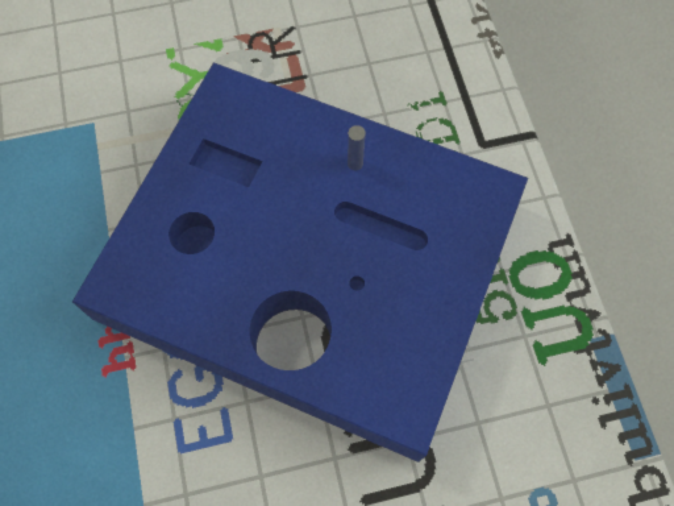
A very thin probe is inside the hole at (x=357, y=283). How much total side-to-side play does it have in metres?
0.006 metres
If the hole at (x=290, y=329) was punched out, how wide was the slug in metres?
0.029 metres
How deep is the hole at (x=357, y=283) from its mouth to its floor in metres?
0.004 metres
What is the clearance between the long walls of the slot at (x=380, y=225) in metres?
0.009 metres
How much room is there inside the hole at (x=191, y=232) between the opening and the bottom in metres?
0.013 metres
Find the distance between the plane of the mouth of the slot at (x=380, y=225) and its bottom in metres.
0.006 metres
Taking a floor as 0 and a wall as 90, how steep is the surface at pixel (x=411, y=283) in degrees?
0 degrees
